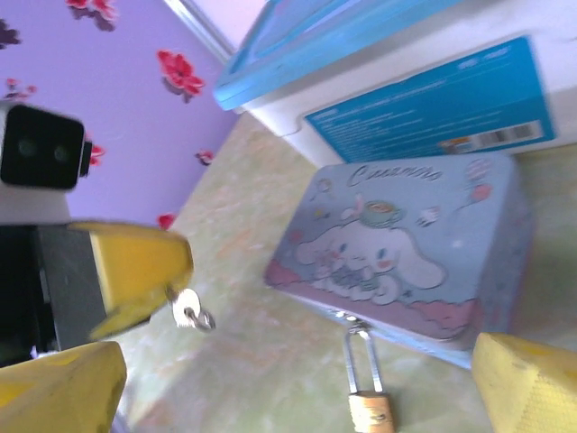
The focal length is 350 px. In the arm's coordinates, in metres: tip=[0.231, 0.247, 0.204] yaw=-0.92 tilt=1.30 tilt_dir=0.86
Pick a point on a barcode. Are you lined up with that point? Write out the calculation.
Barcode: at (500, 136)
Going straight down, the gripper lands: below the image
Gap right in the image ≈ 0.097 m
Gap up in the image ≈ 0.203 m
Image right, in the arm's axes = (cos(yaw), sin(yaw)) = (cos(-0.92), sin(-0.92)) = (0.606, -0.796)
Image up, in the arm's axes = (-sin(yaw), cos(yaw)) = (0.796, 0.606)
Move = gap right × image right + gap up × image up = 0.097 × (0.606, -0.796) + 0.203 × (0.796, 0.606) = (0.220, 0.046) m
New position = tip + move = (0.231, 0.247) + (0.220, 0.046) = (0.451, 0.293) m
Distance to move = √(0.220² + 0.046²) = 0.225 m
Lined up (within 0.02 m)? 0.225 ≥ 0.02, so no
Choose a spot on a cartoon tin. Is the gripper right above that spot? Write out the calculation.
Cartoon tin: at (406, 256)
Going straight down, the gripper lands: below the image
Gap right in the image ≈ 0.005 m
Gap up in the image ≈ 0.103 m
Image right, in the arm's axes = (cos(yaw), sin(yaw)) = (cos(-0.92), sin(-0.92)) = (0.606, -0.796)
Image up, in the arm's axes = (-sin(yaw), cos(yaw)) = (0.796, 0.606)
Move = gap right × image right + gap up × image up = 0.005 × (0.606, -0.796) + 0.103 × (0.796, 0.606) = (0.085, 0.058) m
New position = tip + move = (0.231, 0.247) + (0.085, 0.058) = (0.316, 0.305) m
Distance to move = √(0.085² + 0.058²) = 0.103 m
Lined up (within 0.02 m)? 0.103 ≥ 0.02, so no
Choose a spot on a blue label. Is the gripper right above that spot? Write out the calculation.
Blue label: at (424, 105)
Going straight down, the gripper lands: below the image
Gap right in the image ≈ 0.059 m
Gap up in the image ≈ 0.216 m
Image right, in the arm's axes = (cos(yaw), sin(yaw)) = (cos(-0.92), sin(-0.92)) = (0.606, -0.796)
Image up, in the arm's axes = (-sin(yaw), cos(yaw)) = (0.796, 0.606)
Move = gap right × image right + gap up × image up = 0.059 × (0.606, -0.796) + 0.216 × (0.796, 0.606) = (0.208, 0.084) m
New position = tip + move = (0.231, 0.247) + (0.208, 0.084) = (0.439, 0.331) m
Distance to move = √(0.208² + 0.084²) = 0.224 m
Lined up (within 0.02 m)? 0.224 ≥ 0.02, so no
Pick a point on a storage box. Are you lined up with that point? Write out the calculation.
Storage box: at (361, 78)
Going straight down, the gripper lands: below the image
Gap right in the image ≈ 0.031 m
Gap up in the image ≈ 0.221 m
Image right, in the arm's axes = (cos(yaw), sin(yaw)) = (cos(-0.92), sin(-0.92)) = (0.606, -0.796)
Image up, in the arm's axes = (-sin(yaw), cos(yaw)) = (0.796, 0.606)
Move = gap right × image right + gap up × image up = 0.031 × (0.606, -0.796) + 0.221 × (0.796, 0.606) = (0.195, 0.109) m
New position = tip + move = (0.231, 0.247) + (0.195, 0.109) = (0.426, 0.356) m
Distance to move = √(0.195² + 0.109²) = 0.223 m
Lined up (within 0.02 m)? 0.223 ≥ 0.02, so no
